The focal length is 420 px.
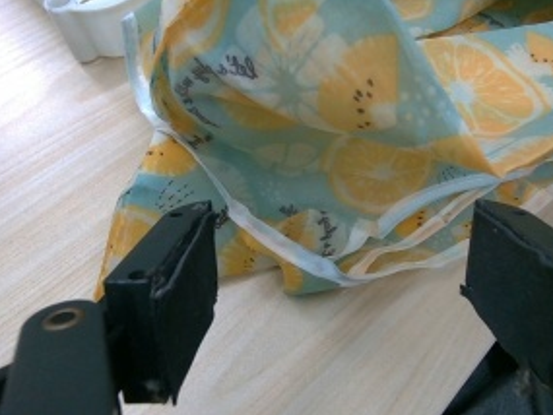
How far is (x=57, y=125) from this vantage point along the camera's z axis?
237 millimetres

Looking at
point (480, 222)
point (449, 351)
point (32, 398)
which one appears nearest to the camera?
point (32, 398)

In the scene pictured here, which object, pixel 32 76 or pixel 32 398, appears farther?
pixel 32 76

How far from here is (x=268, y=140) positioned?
0.156 metres

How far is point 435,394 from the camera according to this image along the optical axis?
16.1cm

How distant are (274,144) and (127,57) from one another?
93 millimetres

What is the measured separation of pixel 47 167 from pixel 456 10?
25.7cm

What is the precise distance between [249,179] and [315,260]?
46mm

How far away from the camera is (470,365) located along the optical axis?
16.5 centimetres

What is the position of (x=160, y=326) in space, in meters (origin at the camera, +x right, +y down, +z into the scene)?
(-0.019, 0.020, 0.072)

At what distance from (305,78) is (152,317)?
0.222 feet

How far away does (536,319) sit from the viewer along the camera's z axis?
7.1cm

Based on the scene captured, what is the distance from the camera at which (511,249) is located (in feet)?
0.253

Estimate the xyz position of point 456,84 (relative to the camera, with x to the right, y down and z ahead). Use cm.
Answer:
(6.1, -4.2, 13.7)

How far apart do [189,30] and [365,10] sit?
50mm

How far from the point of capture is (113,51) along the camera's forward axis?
0.256 meters

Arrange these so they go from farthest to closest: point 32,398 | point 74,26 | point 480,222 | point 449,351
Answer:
point 74,26
point 449,351
point 480,222
point 32,398

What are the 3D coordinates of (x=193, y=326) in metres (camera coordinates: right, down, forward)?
(-0.017, 0.024, 0.087)

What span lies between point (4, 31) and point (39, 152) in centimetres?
10.9

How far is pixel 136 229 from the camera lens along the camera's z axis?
0.170 meters

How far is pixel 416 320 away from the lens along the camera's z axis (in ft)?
0.576

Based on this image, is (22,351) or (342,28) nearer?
(22,351)

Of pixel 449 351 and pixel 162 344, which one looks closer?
pixel 162 344
